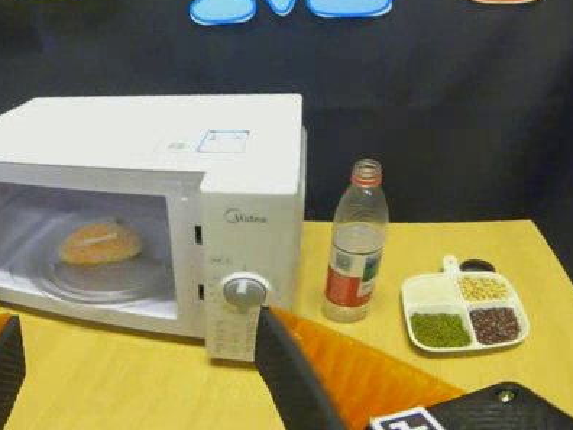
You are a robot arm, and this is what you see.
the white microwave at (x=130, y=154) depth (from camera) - 0.415 m.
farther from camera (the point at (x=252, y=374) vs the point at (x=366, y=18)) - The point at (x=366, y=18).
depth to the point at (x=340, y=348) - 0.132 m.
